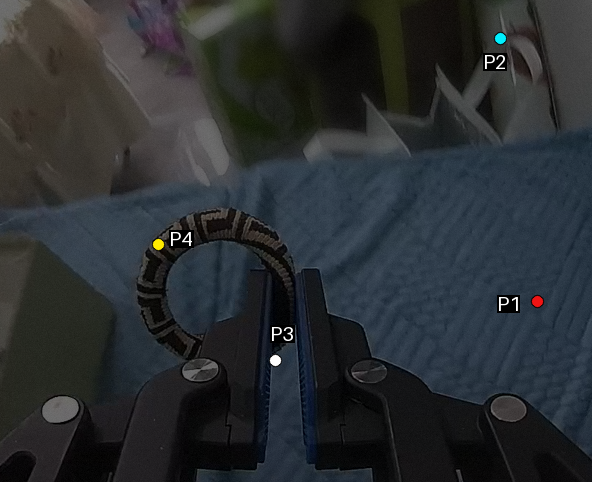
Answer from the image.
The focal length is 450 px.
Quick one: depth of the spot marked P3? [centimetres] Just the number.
31.8
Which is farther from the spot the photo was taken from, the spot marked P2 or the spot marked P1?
spot marked P2
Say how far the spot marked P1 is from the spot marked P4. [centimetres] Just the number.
28.5
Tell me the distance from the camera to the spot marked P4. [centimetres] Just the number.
12.8
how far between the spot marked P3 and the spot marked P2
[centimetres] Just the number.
61.2
